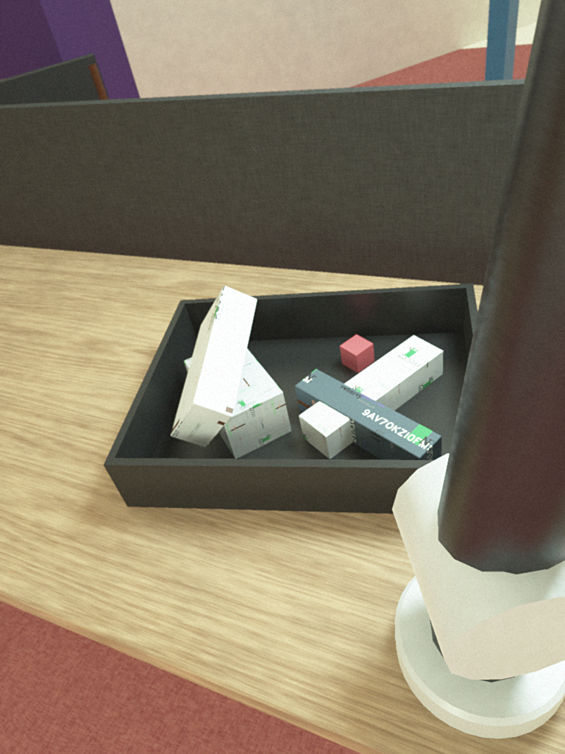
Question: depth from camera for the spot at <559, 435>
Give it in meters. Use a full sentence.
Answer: The spot at <559, 435> appears at a camera distance of 0.262 metres.

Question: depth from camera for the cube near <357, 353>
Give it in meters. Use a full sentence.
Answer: The cube near <357, 353> appears at a camera distance of 0.745 metres.

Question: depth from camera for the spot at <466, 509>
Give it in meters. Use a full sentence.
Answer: The spot at <466, 509> appears at a camera distance of 0.327 metres.

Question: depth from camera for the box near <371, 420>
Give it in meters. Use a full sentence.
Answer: The box near <371, 420> appears at a camera distance of 0.639 metres.

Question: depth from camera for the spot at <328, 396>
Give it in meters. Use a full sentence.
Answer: The spot at <328, 396> appears at a camera distance of 0.679 metres.

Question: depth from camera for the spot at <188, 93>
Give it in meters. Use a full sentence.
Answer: The spot at <188, 93> appears at a camera distance of 3.569 metres.

